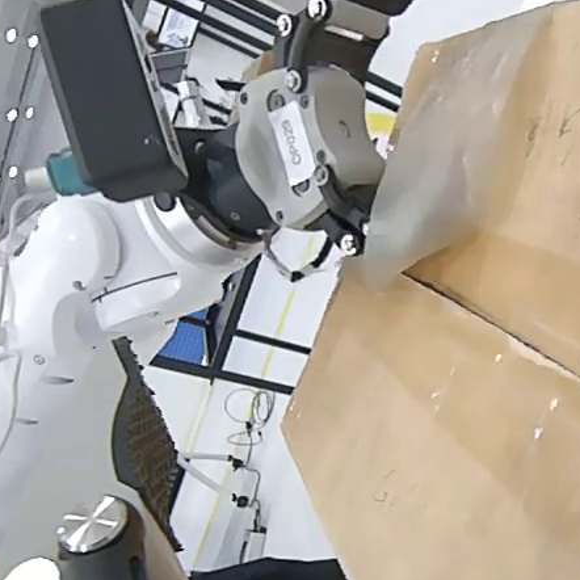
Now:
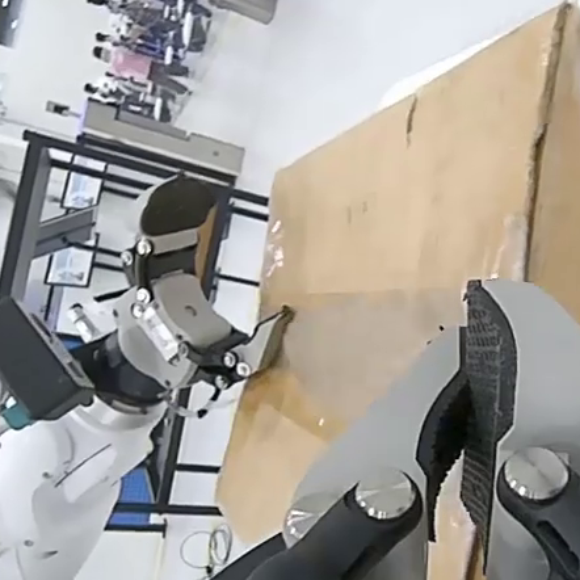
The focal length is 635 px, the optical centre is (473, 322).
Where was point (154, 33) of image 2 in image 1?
out of view
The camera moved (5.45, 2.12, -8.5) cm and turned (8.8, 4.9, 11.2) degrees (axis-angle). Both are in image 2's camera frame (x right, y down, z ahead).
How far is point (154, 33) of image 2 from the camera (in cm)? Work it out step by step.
In image 1: out of view, so can't triangulate
Depth ≈ 459.3 cm
